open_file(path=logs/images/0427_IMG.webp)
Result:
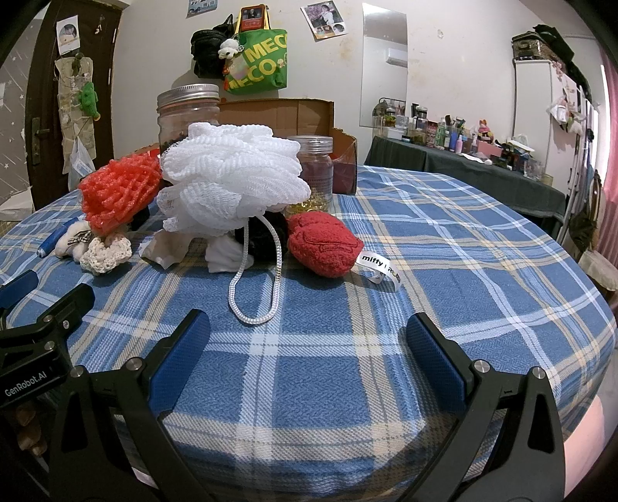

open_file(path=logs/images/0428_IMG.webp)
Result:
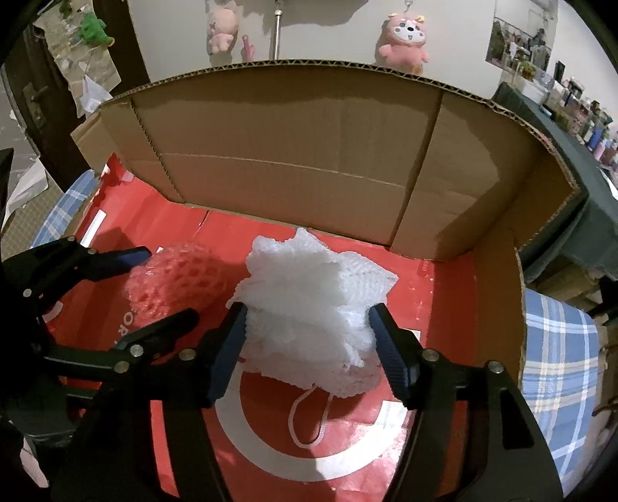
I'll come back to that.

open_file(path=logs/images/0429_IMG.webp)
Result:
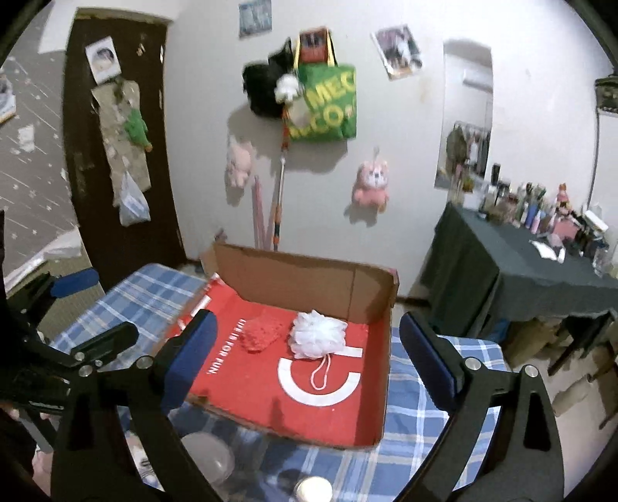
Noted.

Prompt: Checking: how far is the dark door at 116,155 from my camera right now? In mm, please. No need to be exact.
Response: Close to 982 millimetres.

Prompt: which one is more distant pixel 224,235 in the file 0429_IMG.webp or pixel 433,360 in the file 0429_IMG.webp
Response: Pixel 224,235 in the file 0429_IMG.webp, I'd say.

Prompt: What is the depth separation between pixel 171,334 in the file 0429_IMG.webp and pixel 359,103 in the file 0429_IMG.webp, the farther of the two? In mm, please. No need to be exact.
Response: Looks like 678 millimetres.

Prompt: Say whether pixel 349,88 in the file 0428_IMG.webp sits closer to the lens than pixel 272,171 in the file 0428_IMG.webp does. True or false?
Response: True

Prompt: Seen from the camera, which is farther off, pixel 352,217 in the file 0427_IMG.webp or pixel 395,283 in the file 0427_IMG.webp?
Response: My answer is pixel 352,217 in the file 0427_IMG.webp.

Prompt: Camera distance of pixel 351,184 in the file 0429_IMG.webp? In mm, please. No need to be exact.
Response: That's 1242 millimetres.

